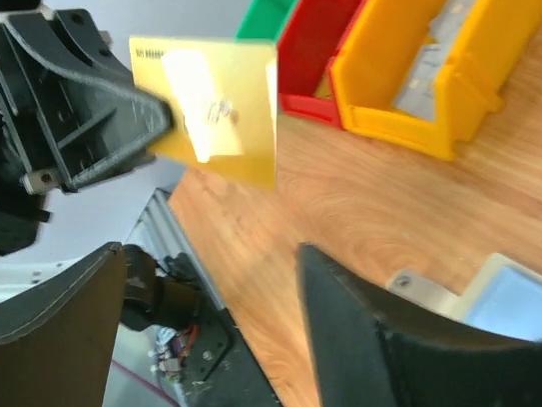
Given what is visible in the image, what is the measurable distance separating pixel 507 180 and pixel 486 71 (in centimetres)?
8.3

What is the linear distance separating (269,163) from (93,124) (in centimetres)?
10.5

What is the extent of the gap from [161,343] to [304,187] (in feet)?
1.015

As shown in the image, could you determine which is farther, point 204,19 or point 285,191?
point 204,19

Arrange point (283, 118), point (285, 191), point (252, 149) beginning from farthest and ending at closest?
point (283, 118), point (285, 191), point (252, 149)

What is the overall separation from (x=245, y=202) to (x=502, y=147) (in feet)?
1.035

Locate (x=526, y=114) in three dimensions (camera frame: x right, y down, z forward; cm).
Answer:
(19.1, -6.7, 34.9)

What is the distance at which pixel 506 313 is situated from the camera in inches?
12.04

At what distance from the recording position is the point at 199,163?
18.4cm

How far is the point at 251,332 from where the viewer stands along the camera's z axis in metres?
0.485

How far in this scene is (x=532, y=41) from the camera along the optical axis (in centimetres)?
36.6

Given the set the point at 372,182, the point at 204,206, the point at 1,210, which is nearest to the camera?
the point at 1,210

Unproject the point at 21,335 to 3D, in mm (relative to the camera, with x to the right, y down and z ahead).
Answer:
(-42, 22, 67)

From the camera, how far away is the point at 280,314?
460mm

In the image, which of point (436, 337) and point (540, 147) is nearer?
point (436, 337)

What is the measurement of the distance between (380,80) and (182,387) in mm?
424

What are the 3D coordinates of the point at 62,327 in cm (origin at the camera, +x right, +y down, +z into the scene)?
(-4.3, 2.5, 8.2)

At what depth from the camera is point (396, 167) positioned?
16.50 inches

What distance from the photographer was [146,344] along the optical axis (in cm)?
63.5

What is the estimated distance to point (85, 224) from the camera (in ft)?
2.520

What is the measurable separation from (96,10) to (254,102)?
582 millimetres

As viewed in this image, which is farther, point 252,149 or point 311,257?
point 252,149

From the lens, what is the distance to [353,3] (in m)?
0.528
